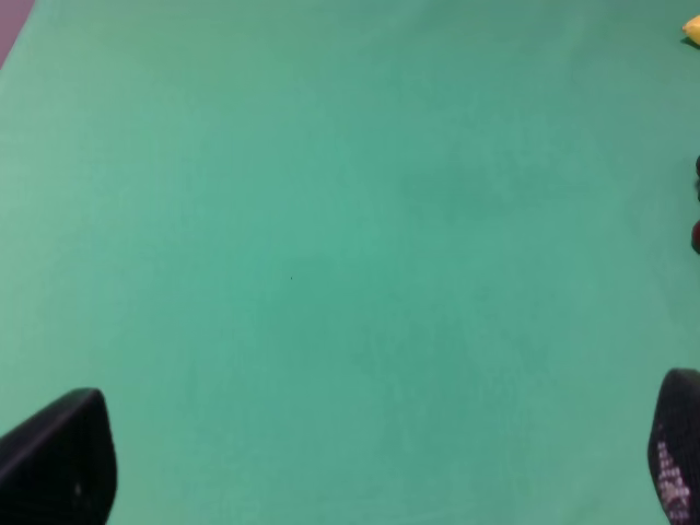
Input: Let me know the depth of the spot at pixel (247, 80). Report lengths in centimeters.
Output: 48.5 centimeters.
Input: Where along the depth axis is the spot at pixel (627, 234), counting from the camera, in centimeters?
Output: 44.0 centimeters.
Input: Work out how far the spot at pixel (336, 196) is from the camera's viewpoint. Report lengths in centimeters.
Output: 43.8 centimeters.
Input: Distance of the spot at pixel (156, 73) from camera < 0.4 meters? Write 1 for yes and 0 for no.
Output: 0
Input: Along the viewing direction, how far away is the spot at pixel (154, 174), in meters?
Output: 0.435 meters.
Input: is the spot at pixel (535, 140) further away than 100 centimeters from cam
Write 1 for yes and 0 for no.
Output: 0
